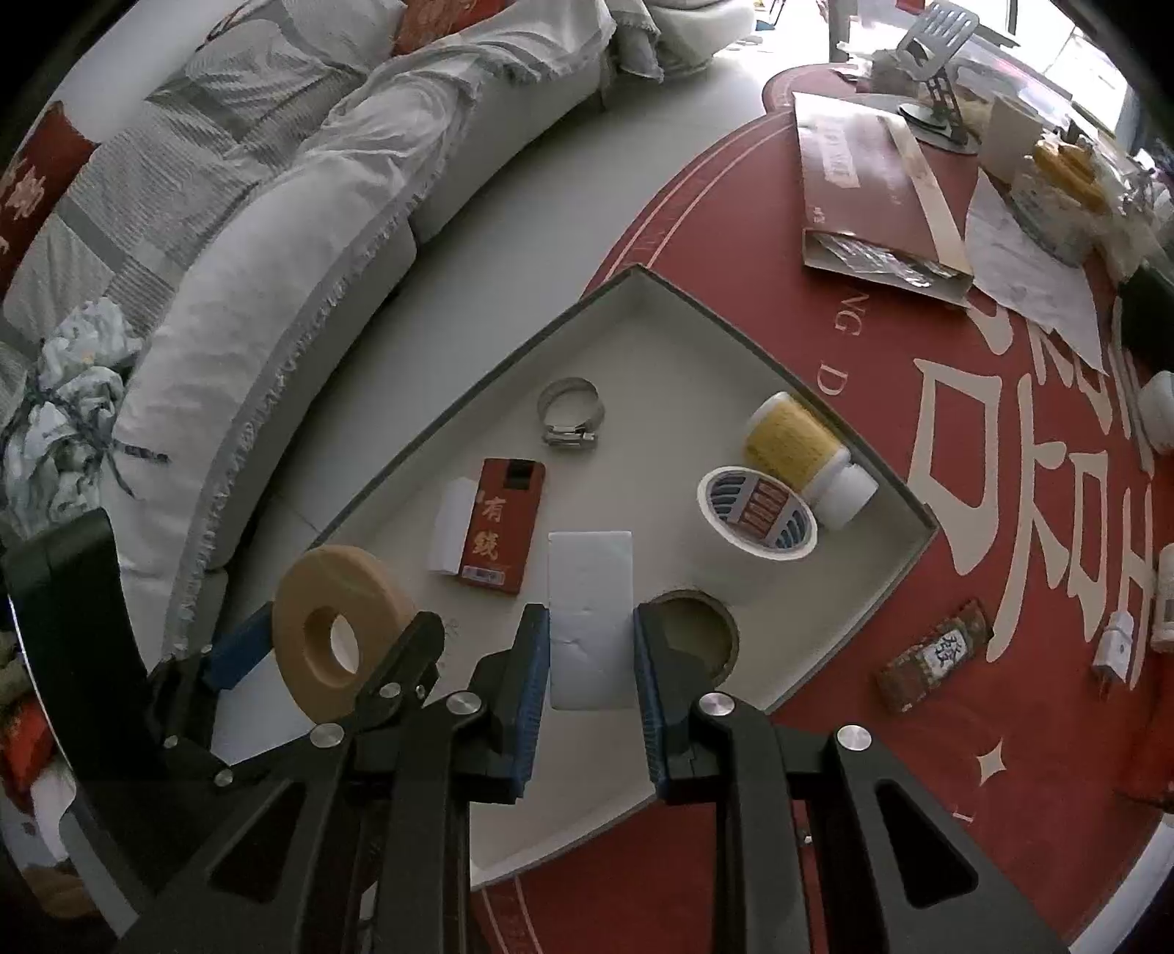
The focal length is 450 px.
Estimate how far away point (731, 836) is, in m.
0.05
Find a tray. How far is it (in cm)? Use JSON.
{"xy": [679, 379], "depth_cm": 23.4}
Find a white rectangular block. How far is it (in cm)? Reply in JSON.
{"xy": [588, 594], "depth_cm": 11.9}
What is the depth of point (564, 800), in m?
0.18
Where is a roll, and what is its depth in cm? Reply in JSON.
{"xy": [328, 584], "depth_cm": 15.7}
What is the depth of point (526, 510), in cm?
22.1
